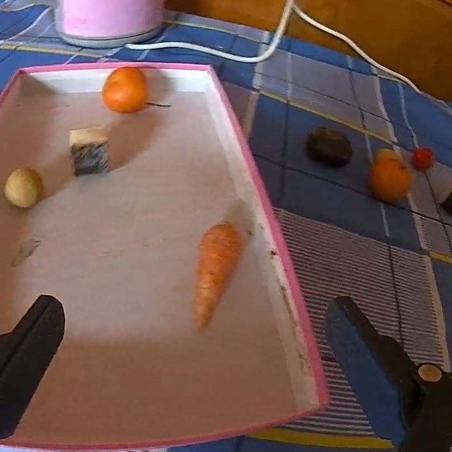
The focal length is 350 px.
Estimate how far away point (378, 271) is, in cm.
21.4
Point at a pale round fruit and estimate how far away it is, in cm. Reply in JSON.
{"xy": [22, 188], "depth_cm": 19.2}
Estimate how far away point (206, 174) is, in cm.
24.6
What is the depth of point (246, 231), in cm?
21.4
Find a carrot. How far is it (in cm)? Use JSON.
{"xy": [218, 267], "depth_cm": 17.8}
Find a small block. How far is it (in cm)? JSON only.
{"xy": [89, 152], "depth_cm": 21.2}
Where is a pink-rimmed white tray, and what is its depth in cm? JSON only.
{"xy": [262, 196], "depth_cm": 20.2}
